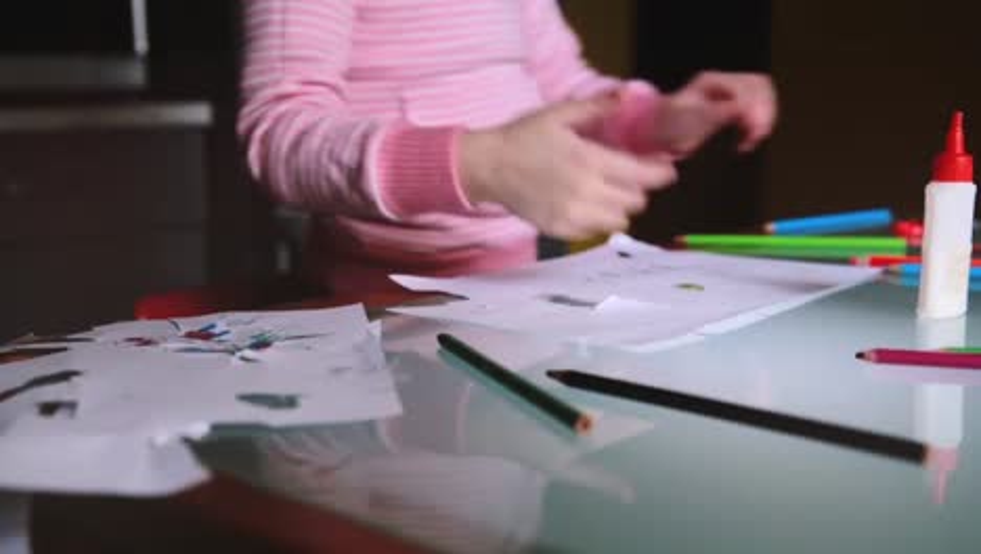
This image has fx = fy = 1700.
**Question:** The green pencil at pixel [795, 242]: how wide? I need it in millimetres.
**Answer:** 8 mm

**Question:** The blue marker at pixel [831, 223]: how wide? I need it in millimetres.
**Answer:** 12 mm

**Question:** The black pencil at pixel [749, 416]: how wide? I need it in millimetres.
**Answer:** 6 mm

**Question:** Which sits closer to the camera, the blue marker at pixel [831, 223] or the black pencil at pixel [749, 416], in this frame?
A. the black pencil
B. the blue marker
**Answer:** A

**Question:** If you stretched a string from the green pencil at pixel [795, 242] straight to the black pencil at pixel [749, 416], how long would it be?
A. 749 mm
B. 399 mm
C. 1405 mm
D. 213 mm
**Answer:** B

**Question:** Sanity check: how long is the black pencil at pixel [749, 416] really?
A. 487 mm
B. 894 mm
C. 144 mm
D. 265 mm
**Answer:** C

